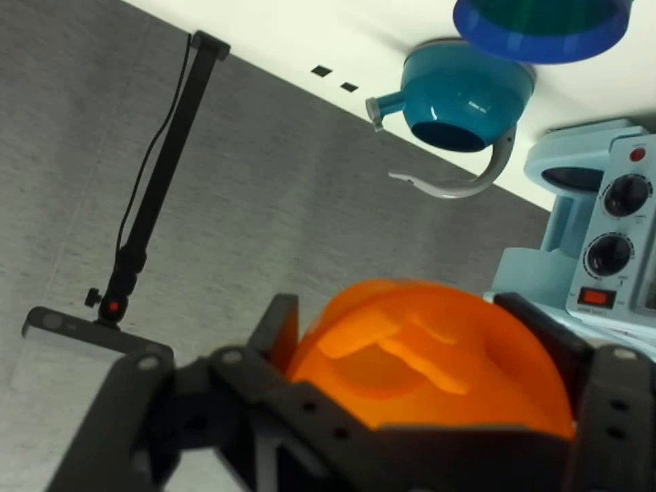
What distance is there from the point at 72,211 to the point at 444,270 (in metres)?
0.852

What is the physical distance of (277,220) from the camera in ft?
3.667

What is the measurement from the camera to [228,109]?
1.080 metres

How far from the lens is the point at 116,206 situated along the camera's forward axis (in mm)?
1012

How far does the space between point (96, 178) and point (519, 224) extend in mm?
1014

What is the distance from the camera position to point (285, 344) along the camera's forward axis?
136 mm

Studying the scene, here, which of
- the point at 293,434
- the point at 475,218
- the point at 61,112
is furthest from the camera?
the point at 475,218

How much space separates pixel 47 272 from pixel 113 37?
1.625 ft

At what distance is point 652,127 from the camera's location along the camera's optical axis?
19.33 inches

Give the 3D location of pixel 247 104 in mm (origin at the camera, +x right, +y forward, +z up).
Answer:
(-177, 1093, 312)

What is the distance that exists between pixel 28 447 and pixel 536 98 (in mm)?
1074

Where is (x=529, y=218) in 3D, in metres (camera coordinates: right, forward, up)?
(0.512, 1.321, 0.071)

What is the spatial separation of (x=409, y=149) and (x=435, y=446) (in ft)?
3.830

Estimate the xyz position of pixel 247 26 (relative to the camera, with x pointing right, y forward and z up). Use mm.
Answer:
(-89, 546, 241)

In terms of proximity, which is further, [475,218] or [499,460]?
[475,218]

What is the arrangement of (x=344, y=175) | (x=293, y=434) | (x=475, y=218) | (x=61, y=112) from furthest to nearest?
(x=475, y=218) → (x=344, y=175) → (x=61, y=112) → (x=293, y=434)

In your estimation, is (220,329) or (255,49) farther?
(220,329)

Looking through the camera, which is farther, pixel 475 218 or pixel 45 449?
pixel 475 218

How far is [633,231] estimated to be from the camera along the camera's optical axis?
43.1 cm

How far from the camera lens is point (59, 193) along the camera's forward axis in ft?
3.202

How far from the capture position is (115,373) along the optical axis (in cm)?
10.8

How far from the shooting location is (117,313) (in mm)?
622

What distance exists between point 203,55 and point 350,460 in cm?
64.9
